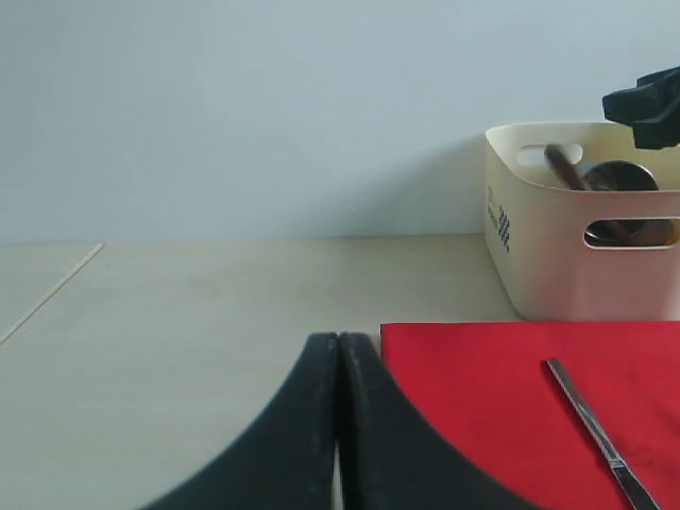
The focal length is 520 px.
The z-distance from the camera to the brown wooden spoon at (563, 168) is 0.58 m.
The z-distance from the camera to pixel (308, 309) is 0.55 m.
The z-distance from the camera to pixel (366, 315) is 0.53 m.
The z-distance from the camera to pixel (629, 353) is 0.45 m.
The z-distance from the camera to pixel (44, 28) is 0.61 m.
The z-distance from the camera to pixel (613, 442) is 0.36 m.
